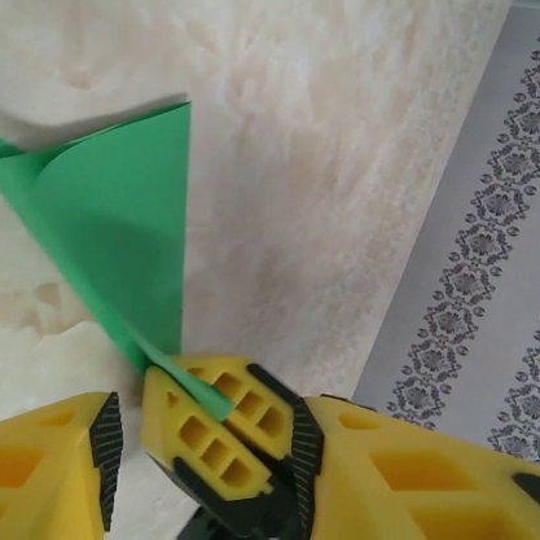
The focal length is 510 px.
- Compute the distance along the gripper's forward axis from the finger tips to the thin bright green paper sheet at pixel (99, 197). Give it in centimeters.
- It's 9.2 centimeters.
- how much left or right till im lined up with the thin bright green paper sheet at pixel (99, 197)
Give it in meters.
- For the thin bright green paper sheet at pixel (99, 197): 0.037 meters to the left.
